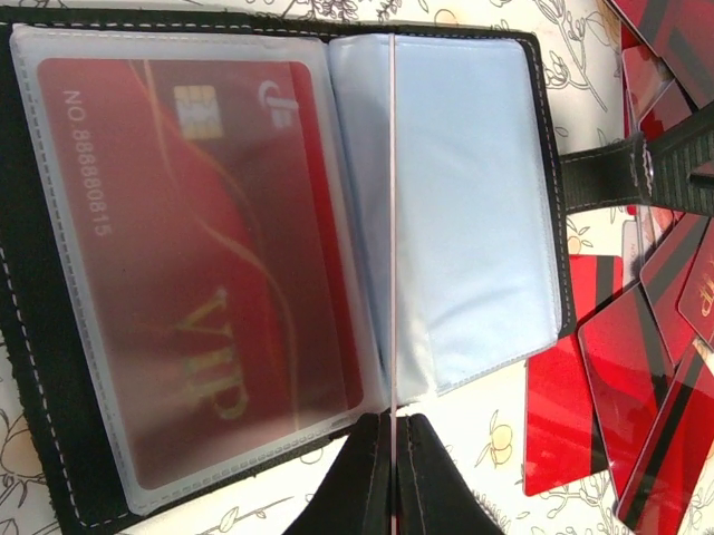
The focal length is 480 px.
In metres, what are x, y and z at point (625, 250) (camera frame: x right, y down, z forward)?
(0.108, -0.007, 0.188)

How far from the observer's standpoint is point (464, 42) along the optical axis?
13.3 centimetres

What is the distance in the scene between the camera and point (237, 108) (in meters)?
0.106

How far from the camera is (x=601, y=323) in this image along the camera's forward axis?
18.1 centimetres

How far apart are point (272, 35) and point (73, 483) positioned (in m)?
0.106

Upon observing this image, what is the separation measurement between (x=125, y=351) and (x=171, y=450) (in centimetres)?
2.3

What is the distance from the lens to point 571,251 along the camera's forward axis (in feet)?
0.566

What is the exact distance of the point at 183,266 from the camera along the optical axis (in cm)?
10.2

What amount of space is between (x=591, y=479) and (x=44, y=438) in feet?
0.598

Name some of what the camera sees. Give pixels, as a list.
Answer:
- clear sleeve (393,222)

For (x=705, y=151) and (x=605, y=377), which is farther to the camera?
(x=605, y=377)

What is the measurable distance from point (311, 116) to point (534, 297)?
3.36 inches

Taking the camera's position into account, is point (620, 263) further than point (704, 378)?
No

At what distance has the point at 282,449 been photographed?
0.115m

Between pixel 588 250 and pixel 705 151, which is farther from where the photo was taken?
pixel 588 250

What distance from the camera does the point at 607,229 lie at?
0.183 metres

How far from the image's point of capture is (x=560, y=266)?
155mm

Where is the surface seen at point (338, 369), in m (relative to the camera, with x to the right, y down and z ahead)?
(-0.004, 0.025, 0.120)
